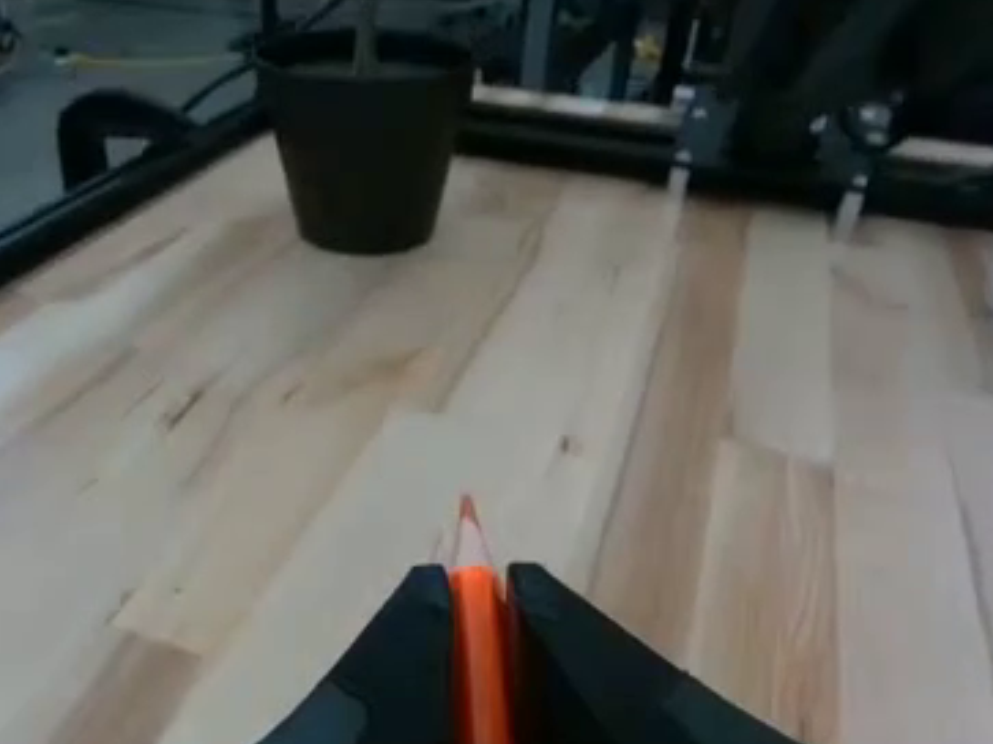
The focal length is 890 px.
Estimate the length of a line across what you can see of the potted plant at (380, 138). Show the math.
True size ~ 12.6 cm
Edges: (288, 38), (440, 204)
Apparent size = sqrt((440 - 288)**2 + (204 - 38)**2) = 225 px
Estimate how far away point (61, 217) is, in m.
0.49
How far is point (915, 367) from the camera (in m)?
0.41
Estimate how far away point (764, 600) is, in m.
0.28
